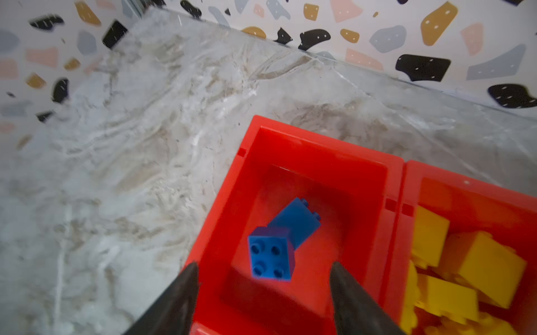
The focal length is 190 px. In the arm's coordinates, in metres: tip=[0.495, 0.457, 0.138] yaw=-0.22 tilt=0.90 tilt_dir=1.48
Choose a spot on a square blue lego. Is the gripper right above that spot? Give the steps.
Square blue lego: pixel (270, 257)
Where the gripper would land: (272, 267)
Offset right in the image ≈ 0.000 m
Offset up in the image ≈ 0.006 m
Image right, in the arm's axes = (cos(yaw), sin(yaw)) = (cos(-0.22), sin(-0.22)) = (0.976, -0.218)
Image up, in the arm's axes = (-sin(yaw), cos(yaw)) = (0.218, 0.976)
Move = offset right · image right + offset up · image up = 0.000 · (0.976, -0.218) + 0.006 · (0.218, 0.976) = (0.001, 0.006) m
Goal = tip + move = (0.495, 0.457) + (0.001, 0.006) = (0.496, 0.463) m
Distance to move = √(0.001² + 0.006²) = 0.006 m
Lined up (within 0.02 m)? 0.006 < 0.02, so yes
